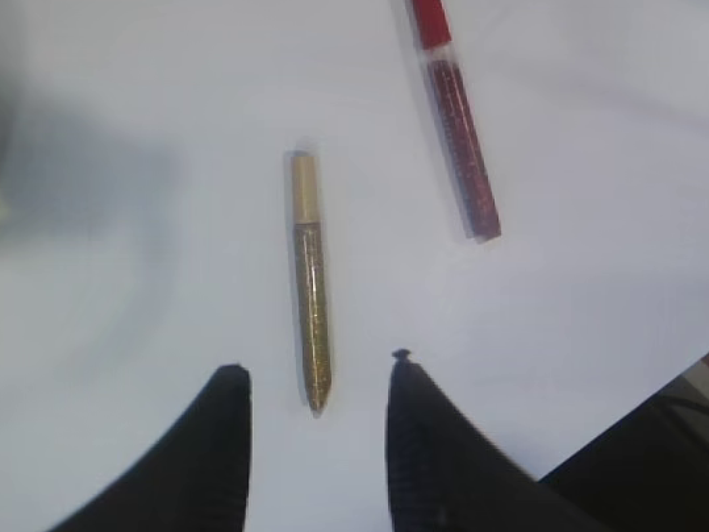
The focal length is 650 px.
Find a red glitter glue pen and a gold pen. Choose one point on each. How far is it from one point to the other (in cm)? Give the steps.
Red glitter glue pen: at (433, 30), depth ≈ 30.5 cm
Gold pen: at (304, 177), depth ≈ 30.8 cm
Difference across the image ≈ 9.1 cm
Depth difference = 30.8 - 30.5 = 0.3 cm
Straight-line distance = √(difference across the image² + depth difference²) = √(9.1² + 0.3²) = 9.1 cm
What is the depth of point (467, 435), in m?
0.091
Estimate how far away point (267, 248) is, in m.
0.322
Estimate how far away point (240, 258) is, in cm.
32.2
